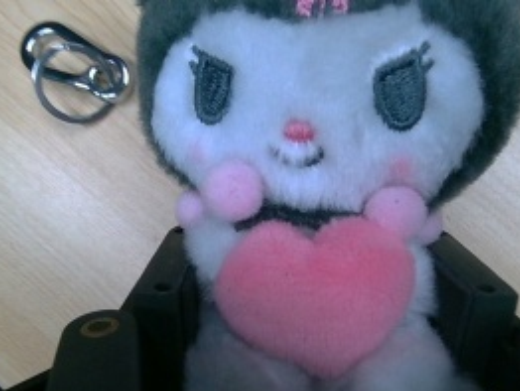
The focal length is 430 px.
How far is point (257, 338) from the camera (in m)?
0.076
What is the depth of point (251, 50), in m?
0.072
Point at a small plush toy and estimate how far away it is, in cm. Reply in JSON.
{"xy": [332, 106], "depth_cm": 7.3}
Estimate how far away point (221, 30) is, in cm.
7.2
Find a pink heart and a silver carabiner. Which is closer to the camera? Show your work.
Pink heart: at (312, 292), depth ≈ 7.3 cm
Silver carabiner: at (104, 80), depth ≈ 17.0 cm
Compare the depths: 7.3 < 17.0
Answer: pink heart
